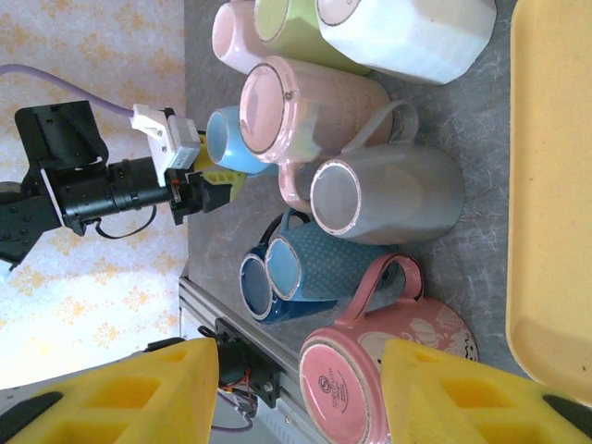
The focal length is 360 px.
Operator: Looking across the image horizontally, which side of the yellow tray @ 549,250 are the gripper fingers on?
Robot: left
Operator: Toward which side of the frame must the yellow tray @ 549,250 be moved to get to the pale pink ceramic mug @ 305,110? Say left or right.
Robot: left
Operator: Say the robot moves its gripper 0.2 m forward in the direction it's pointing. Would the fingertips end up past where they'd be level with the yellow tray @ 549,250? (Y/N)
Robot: Y
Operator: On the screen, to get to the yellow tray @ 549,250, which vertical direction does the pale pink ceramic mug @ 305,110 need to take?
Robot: down
